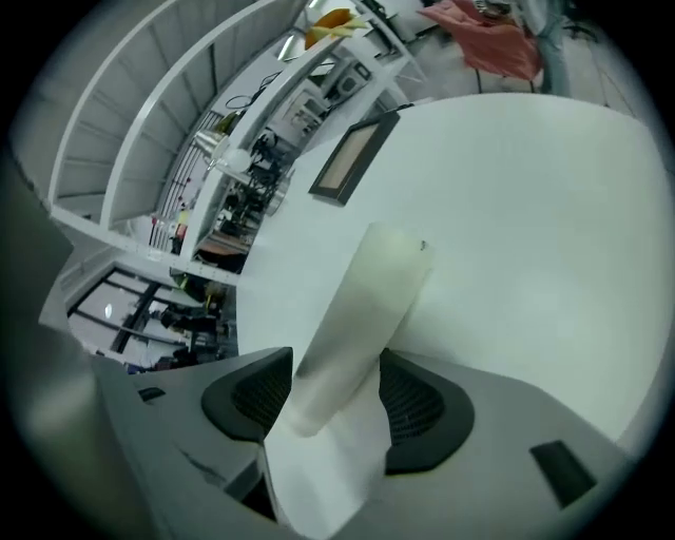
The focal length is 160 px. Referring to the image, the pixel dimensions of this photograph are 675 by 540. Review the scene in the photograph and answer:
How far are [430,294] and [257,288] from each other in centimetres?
36.7

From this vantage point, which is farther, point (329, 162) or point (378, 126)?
point (329, 162)

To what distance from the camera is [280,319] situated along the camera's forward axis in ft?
0.74

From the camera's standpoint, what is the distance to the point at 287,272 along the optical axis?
25.1 cm

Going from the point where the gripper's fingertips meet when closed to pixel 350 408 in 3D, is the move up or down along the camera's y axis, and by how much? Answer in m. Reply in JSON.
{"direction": "down", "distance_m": 0.057}

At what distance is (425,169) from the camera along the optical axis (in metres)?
0.11

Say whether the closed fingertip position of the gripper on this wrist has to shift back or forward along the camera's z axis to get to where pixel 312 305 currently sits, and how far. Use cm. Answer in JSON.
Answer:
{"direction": "forward", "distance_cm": 6.9}

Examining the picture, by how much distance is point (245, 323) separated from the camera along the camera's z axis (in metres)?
0.37

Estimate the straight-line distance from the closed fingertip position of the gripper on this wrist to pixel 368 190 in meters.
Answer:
0.15

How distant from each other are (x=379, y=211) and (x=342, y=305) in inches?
3.77

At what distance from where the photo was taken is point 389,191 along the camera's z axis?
0.14 m

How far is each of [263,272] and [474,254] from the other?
385mm

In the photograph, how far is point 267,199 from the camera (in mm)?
443

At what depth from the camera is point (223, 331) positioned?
258.0 centimetres

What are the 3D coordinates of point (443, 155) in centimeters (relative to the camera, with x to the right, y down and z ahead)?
(8.6, -9.5, 10.1)

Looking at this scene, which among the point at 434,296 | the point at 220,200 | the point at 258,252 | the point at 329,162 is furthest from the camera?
the point at 220,200

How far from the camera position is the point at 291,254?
0.852 feet

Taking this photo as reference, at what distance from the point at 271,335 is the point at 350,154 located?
298 millimetres

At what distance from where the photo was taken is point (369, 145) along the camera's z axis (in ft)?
0.53

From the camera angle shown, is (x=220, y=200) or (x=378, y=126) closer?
(x=378, y=126)

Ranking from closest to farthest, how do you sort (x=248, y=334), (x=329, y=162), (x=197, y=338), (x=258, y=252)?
(x=329, y=162) < (x=248, y=334) < (x=258, y=252) < (x=197, y=338)

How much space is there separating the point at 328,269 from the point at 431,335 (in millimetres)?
119

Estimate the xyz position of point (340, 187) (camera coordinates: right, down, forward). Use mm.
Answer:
(1, -100, 178)

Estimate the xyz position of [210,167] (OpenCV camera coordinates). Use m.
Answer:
(-0.354, -0.283, 0.319)

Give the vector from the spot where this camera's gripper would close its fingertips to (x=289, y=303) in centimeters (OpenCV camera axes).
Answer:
(-6.4, -0.6, 11.2)

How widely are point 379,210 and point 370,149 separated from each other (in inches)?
3.59

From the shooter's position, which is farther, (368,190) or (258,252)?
(258,252)
